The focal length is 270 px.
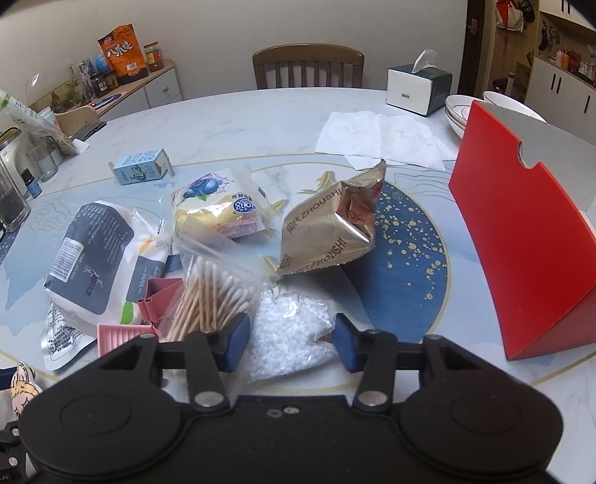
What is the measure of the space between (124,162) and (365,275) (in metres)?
0.324

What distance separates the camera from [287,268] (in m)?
0.198

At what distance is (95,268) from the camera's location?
0.161 m

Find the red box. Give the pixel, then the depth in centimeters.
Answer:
[522,253], 14.4 centimeters

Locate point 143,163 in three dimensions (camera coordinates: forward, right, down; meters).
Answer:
(0.296, -0.184, -0.113)

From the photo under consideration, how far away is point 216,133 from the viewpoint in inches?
15.31

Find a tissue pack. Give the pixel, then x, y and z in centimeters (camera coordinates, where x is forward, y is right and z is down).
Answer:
(93, 256), at (16.2, -14.2, 0.2)

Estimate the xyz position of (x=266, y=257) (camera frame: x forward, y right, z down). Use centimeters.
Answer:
(22.3, -2.1, 0.2)

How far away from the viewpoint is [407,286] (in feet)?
0.645

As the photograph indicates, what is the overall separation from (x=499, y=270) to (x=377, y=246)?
0.348 feet

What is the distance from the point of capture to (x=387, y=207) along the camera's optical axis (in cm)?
25.4

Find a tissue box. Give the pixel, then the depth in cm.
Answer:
(417, 89), 37.8 cm

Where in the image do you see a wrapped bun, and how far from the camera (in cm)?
(220, 208), 20.5 cm

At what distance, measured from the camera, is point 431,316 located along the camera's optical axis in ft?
0.585

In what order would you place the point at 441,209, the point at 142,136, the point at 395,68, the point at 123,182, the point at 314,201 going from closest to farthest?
the point at 314,201
the point at 441,209
the point at 123,182
the point at 395,68
the point at 142,136

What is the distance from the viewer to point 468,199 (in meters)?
0.229

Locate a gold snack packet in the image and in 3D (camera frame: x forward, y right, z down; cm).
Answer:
(324,234), at (17.1, 2.0, -1.2)

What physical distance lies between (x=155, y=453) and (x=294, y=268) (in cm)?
15.8

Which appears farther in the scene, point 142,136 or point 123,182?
point 142,136

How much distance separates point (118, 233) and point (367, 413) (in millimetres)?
218

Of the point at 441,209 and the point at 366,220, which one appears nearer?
the point at 366,220

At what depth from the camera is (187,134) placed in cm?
40.4
